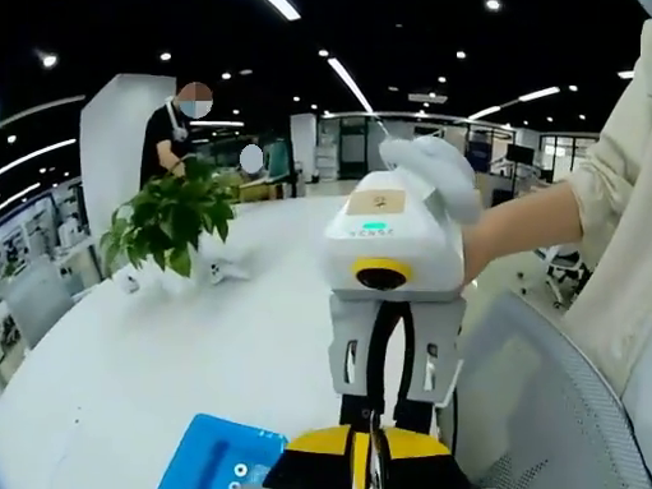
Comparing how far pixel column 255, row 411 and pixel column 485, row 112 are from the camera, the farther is pixel column 485, row 112.
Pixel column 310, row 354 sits 40 centimetres from the camera.
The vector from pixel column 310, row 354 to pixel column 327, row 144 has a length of 553 centimetres.
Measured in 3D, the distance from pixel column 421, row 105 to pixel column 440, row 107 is 41 centimetres.
